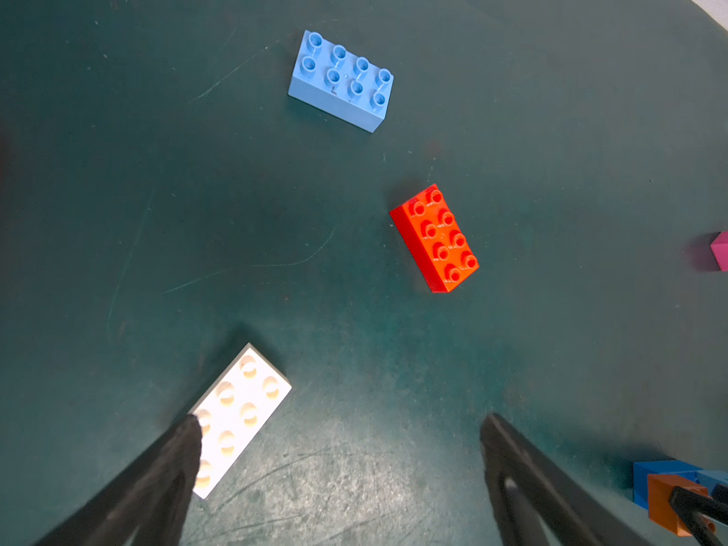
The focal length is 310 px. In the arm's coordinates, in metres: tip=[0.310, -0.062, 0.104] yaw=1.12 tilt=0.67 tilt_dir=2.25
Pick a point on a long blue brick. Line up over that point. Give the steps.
Long blue brick: at (336, 80)
Spot straight below the gripper: (292, 377)
Offset right in the image ≈ 0.022 m
Offset up in the image ≈ 0.170 m
Image right, in the arm's axes = (cos(yaw), sin(yaw)) = (cos(1.12), sin(1.12)) = (0.436, 0.900)
Image up, in the arm's axes = (-sin(yaw), cos(yaw)) = (-0.900, 0.436)
Move = offset right · image right + offset up · image up = 0.022 · (0.436, 0.900) + 0.170 · (-0.900, 0.436) = (-0.143, 0.094) m
Target = tip + move = (0.310, -0.062) + (-0.143, 0.094) = (0.167, 0.032) m
Distance to move = √((-0.143)² + 0.094²) = 0.171 m
Lined up before moving (within 0.02 m)? 0.171 ≥ 0.02, so no
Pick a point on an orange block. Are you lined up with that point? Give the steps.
Orange block: at (661, 482)
Spot straight below the gripper: (292, 377)
Offset right in the image ≈ 0.281 m
Offset up in the image ≈ -0.089 m
Image right, in the arm's axes = (cos(yaw), sin(yaw)) = (cos(1.12), sin(1.12)) = (0.436, 0.900)
Image up, in the arm's axes = (-sin(yaw), cos(yaw)) = (-0.900, 0.436)
Move = offset right · image right + offset up · image up = 0.281 · (0.436, 0.900) + (-0.089) · (-0.900, 0.436) = (0.203, 0.214) m
Target = tip + move = (0.310, -0.062) + (0.203, 0.214) = (0.513, 0.152) m
Distance to move = √(0.203² + 0.214²) = 0.295 m
Lined up (within 0.02 m)? 0.295 ≥ 0.02, so no
